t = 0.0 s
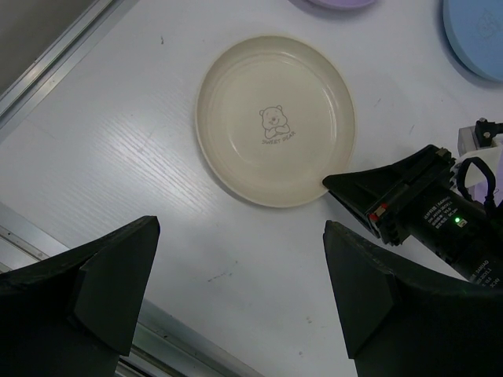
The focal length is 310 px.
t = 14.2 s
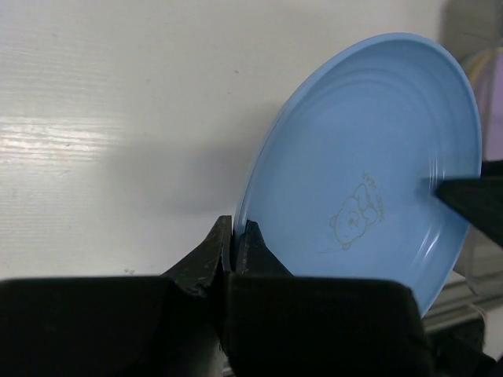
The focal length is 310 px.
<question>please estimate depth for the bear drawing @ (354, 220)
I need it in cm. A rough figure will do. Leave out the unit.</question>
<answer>19</answer>
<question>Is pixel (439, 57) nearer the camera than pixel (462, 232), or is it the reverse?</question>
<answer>pixel (439, 57)</answer>
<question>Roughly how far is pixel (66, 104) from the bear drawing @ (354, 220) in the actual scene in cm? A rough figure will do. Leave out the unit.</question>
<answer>25</answer>
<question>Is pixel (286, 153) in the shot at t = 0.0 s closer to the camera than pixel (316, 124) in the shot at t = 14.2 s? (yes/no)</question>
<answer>No.</answer>
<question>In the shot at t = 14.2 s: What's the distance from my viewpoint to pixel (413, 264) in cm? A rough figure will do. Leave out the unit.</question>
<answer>23</answer>
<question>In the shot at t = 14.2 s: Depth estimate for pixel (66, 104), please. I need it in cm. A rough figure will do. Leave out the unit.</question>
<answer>26</answer>
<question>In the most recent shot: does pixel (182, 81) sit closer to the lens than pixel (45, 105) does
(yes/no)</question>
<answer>No.</answer>
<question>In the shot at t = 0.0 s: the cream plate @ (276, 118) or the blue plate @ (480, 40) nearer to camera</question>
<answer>cream plate</answer>
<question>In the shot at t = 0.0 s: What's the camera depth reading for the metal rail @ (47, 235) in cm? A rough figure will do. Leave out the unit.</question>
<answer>31</answer>
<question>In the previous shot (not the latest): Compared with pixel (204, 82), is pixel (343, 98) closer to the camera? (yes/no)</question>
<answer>No.</answer>
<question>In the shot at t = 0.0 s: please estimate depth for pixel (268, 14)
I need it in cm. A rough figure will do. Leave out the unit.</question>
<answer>39</answer>
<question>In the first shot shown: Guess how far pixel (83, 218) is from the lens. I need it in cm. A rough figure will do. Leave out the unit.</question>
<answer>32</answer>
